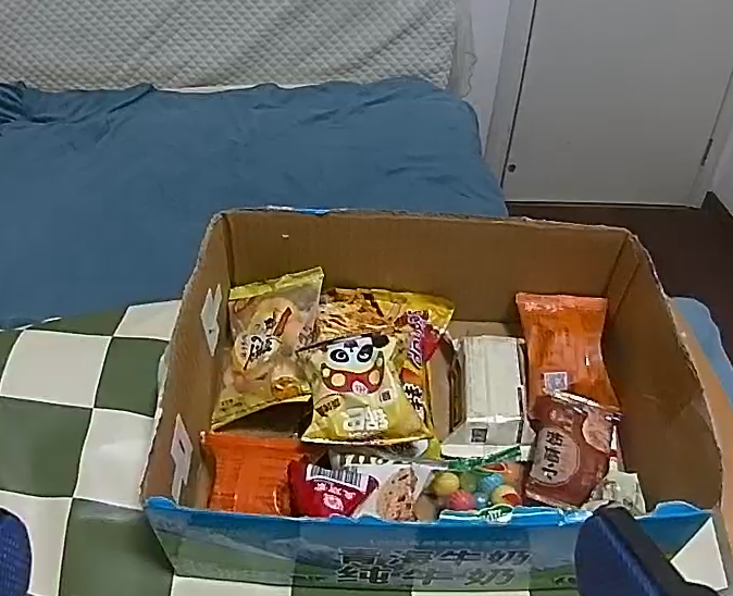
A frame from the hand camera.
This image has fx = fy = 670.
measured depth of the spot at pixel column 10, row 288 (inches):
41.6
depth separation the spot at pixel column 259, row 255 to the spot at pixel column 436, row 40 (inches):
44.9
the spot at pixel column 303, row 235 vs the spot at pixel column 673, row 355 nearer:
spot at pixel column 673, row 355
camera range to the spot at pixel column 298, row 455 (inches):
16.7
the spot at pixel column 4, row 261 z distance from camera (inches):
43.3
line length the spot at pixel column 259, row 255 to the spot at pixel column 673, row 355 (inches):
12.6
